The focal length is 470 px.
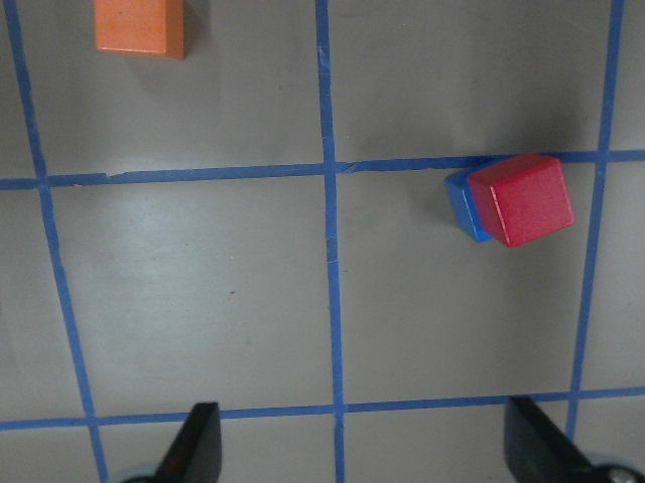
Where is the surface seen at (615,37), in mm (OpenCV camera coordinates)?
(235, -165, 380)

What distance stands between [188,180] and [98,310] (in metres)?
0.152

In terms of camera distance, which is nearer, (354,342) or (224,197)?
(224,197)

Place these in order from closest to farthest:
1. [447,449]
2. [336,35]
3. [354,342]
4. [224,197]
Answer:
1. [336,35]
2. [224,197]
3. [354,342]
4. [447,449]

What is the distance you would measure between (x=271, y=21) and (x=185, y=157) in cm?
13.1

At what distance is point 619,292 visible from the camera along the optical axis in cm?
44.1

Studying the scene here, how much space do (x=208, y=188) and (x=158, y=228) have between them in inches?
2.28

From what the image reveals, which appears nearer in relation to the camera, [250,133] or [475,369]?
[250,133]

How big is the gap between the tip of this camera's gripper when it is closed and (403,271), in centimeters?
27.7

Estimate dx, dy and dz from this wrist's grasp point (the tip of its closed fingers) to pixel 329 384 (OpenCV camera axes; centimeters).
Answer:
(-1.0, 8.4, 29.8)

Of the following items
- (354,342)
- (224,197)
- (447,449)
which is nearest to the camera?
(224,197)

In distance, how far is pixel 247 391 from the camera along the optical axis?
18.01 inches

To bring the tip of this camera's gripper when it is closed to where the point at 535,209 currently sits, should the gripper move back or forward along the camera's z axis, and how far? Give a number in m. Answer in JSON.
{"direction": "forward", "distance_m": 0.158}

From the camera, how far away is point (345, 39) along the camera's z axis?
0.375 m

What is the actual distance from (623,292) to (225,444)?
41.7 centimetres

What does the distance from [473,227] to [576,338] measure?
0.185 meters

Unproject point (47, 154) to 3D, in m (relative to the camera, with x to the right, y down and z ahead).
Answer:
(-0.237, -0.071, 0.392)

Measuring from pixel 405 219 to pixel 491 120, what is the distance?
0.111 m

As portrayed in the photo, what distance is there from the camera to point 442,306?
439mm

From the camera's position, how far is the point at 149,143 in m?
0.392

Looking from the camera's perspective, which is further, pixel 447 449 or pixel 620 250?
pixel 447 449

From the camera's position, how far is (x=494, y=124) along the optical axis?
1.298 ft

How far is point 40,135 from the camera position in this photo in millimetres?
387

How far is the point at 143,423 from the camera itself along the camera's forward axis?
46.4 centimetres

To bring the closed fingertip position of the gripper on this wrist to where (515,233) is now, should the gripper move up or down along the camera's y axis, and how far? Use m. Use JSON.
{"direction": "up", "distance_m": 0.063}

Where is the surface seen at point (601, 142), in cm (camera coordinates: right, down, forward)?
(23.6, -8.3, 40.2)

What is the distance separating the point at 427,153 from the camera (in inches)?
15.78
